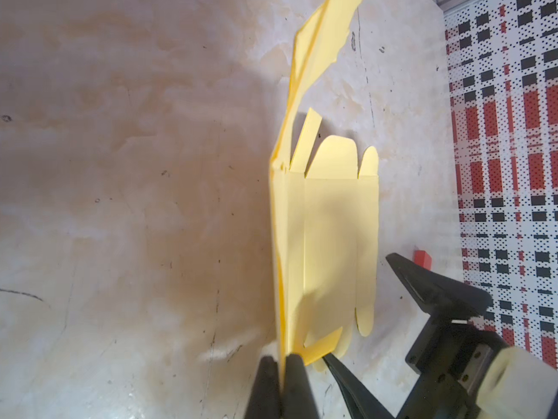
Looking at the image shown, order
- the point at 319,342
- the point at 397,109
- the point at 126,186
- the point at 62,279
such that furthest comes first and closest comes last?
the point at 397,109
the point at 319,342
the point at 126,186
the point at 62,279

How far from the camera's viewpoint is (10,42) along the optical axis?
139mm

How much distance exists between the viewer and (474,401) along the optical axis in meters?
0.202

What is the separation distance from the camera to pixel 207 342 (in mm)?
206

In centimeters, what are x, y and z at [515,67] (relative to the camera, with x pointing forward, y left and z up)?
(58.2, -48.1, 27.0)

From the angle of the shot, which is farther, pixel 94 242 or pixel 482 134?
pixel 482 134

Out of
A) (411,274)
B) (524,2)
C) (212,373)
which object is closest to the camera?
(212,373)

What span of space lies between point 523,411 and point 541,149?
62.6cm

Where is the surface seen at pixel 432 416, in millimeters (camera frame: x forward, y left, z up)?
(203, -108, -137)

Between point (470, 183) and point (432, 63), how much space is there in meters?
0.280

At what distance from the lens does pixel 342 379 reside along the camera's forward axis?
0.708ft

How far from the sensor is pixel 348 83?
13.47 inches

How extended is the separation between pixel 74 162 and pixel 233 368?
0.554 ft

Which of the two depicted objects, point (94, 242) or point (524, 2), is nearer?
point (94, 242)

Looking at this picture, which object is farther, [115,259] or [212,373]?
[212,373]

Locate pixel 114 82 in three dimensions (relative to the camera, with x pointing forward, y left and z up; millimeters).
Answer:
(170, 97, 70)

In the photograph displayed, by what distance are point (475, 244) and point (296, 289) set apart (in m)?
0.617

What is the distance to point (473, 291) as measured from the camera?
230 mm

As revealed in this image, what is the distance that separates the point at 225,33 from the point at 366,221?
0.240 metres

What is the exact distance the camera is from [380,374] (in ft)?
1.212

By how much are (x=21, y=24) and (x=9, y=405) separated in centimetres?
17.1

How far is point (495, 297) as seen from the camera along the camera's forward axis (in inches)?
26.12

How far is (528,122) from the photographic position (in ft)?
1.900
